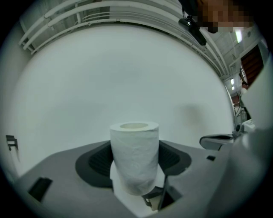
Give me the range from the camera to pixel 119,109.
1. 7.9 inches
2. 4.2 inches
1
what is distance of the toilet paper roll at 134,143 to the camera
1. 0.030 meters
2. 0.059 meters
2
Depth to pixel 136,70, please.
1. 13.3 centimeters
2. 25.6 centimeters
2
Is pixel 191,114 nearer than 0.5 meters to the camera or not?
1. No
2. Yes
2
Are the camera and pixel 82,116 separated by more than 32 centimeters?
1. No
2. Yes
1
